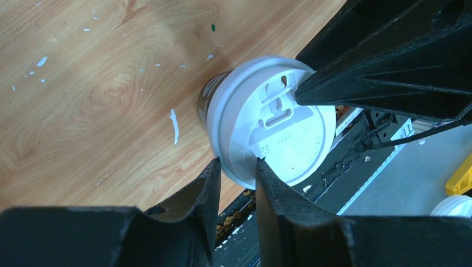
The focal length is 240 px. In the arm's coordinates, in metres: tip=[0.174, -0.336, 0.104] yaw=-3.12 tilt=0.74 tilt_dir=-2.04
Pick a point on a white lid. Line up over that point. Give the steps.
White lid: at (259, 126)
Going straight down, the gripper lands at: (238, 163)
Error right in the picture ≈ 0.012 m
Error up in the picture ≈ 0.024 m
Picture right, in the arm's axes = (cos(yaw), sin(yaw)) = (cos(-3.12), sin(-3.12)) = (-1.000, -0.022)
Picture up, in the arm's axes = (-sin(yaw), cos(yaw)) = (0.022, -1.000)
Move = error right × picture right + error up × picture up = 0.012 × (-1.000, -0.022) + 0.024 × (0.022, -1.000) = (-0.011, -0.024) m
New position = tip + move = (0.174, -0.336) + (-0.011, -0.024) = (0.163, -0.360) m
Distance to move = √((-0.011)² + (-0.024)²) = 0.026 m
Lined up already (within 0.02 m)? 0.026 ≥ 0.02, so no
